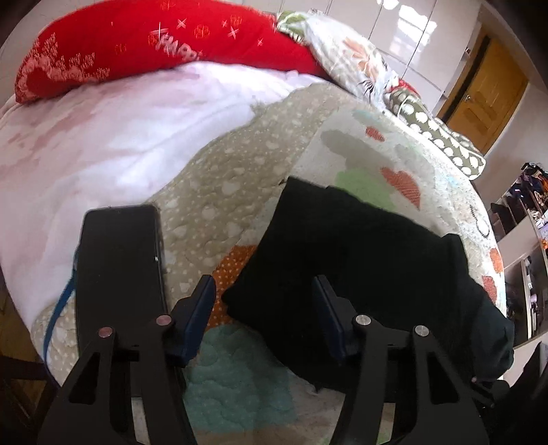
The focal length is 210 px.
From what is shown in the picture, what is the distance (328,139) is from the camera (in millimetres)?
304

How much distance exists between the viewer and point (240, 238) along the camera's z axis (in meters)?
0.178

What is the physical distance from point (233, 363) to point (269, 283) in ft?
0.205

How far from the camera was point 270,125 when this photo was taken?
28.8 cm

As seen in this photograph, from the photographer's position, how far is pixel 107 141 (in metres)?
0.217

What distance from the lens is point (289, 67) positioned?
0.483 metres

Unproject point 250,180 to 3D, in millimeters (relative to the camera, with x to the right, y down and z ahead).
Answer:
(-14, -46, 217)

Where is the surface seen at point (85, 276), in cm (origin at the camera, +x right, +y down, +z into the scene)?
(-13.5, 4.0, 11.4)

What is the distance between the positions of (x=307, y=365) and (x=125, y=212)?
0.616 ft

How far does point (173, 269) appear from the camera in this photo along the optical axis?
0.493 ft

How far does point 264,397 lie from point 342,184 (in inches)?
9.45

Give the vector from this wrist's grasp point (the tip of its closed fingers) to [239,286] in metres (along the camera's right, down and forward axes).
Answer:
(-0.016, 0.006, 0.003)

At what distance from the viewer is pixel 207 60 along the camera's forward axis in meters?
0.397

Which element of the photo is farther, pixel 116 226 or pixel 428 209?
pixel 428 209

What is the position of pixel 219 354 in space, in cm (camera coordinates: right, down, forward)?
(-3.0, 8.8, 12.1)

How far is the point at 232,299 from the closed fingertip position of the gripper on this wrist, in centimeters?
2.5

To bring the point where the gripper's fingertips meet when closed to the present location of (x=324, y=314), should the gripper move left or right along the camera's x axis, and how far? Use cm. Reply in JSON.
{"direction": "right", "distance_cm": 2.7}

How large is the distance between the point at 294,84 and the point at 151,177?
1.385 feet

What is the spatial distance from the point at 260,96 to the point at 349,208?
0.306 meters

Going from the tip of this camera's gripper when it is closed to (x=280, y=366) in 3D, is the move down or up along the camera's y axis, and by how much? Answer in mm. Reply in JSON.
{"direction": "down", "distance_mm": 66}

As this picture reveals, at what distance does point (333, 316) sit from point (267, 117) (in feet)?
0.988

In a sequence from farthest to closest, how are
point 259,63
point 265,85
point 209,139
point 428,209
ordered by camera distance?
point 259,63
point 265,85
point 428,209
point 209,139

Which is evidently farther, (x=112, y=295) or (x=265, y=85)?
(x=265, y=85)

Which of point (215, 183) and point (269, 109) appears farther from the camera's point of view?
point (269, 109)

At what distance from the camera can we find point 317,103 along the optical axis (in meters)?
0.363

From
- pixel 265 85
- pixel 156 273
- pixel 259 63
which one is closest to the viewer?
pixel 156 273

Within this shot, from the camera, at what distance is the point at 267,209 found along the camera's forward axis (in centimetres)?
20.1
